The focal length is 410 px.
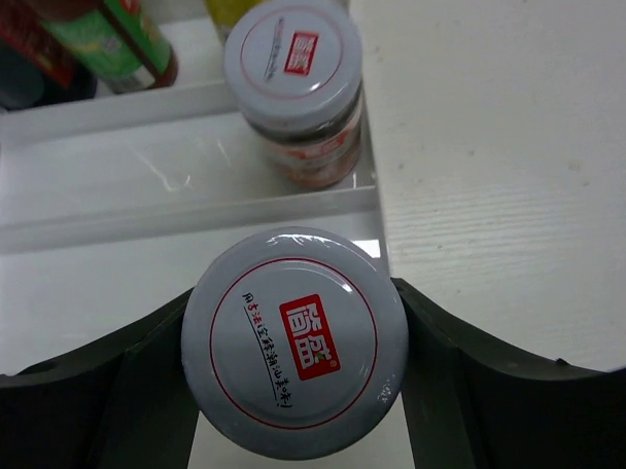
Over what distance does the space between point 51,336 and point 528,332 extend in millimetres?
292

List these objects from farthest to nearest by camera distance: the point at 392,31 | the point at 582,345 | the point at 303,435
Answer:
the point at 392,31, the point at 582,345, the point at 303,435

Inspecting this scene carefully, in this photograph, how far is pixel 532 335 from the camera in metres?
0.23

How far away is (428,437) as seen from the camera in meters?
0.10

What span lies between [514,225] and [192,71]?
0.787 ft

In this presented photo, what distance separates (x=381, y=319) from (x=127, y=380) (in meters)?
0.06

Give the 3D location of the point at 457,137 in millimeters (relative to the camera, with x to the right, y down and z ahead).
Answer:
(93, -62, 258)

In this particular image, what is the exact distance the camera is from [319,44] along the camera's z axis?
17.3 cm

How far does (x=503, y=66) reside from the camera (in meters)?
0.27

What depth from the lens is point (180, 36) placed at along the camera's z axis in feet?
0.97

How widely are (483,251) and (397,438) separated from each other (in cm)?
11.9

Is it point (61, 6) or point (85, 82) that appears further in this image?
point (85, 82)

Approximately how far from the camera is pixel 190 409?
115mm

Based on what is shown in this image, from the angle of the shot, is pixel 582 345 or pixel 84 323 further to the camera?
pixel 84 323

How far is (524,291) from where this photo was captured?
234 mm

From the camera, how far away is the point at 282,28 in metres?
0.18

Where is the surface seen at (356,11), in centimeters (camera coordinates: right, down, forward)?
(3.1, -15.8, 28.6)
